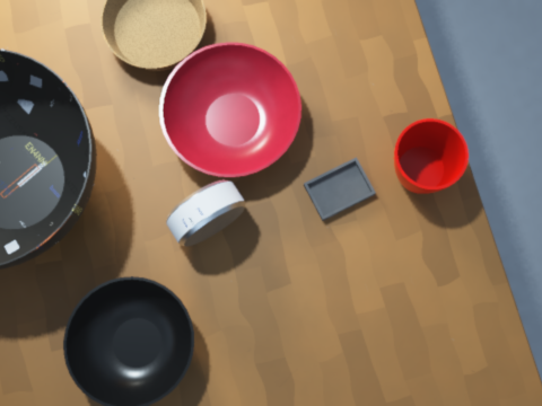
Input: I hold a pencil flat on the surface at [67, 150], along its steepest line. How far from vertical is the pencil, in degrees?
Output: 48 degrees
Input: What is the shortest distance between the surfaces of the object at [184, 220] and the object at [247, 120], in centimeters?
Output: 0.5 cm
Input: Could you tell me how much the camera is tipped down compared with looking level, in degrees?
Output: 78 degrees
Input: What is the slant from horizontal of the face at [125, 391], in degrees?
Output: 50 degrees
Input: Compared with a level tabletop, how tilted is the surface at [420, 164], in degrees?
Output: 0 degrees
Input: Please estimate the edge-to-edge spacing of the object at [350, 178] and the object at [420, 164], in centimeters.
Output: 3.0 cm
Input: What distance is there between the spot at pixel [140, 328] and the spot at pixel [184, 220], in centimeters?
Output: 14.3 cm
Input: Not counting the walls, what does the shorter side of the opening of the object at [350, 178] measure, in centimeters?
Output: 4.1 cm
